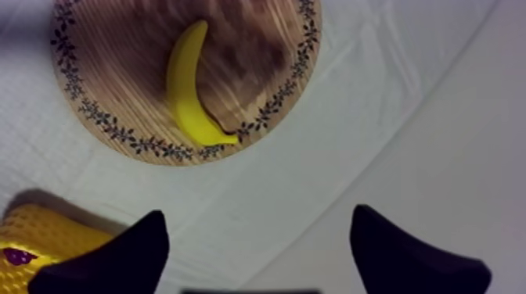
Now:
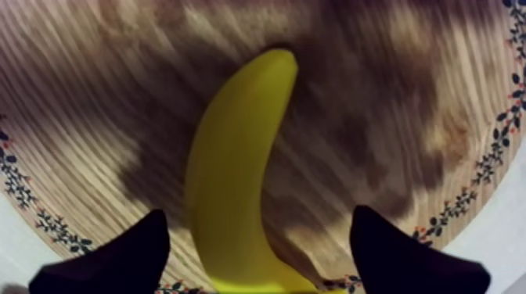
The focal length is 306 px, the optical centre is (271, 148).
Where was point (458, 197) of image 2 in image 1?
[285, 84]
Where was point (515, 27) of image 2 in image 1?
[301, 6]
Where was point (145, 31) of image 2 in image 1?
[152, 14]
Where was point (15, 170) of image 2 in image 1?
[75, 76]
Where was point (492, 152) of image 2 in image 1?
[299, 61]
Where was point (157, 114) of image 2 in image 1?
[154, 46]
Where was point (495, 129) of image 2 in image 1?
[298, 50]
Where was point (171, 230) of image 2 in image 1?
[152, 103]
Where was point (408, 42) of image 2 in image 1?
[249, 16]
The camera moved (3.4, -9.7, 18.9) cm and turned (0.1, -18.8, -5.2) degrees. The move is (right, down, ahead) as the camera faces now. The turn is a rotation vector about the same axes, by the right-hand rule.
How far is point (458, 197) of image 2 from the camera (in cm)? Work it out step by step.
Match in image 1: (285, 84)
Lens distortion: too large to triangulate
Estimated depth ≈ 14.8 cm
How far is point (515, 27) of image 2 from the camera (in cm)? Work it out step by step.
Match in image 1: (301, 6)
Lens distortion: too large to triangulate
Estimated depth ≈ 10.3 cm
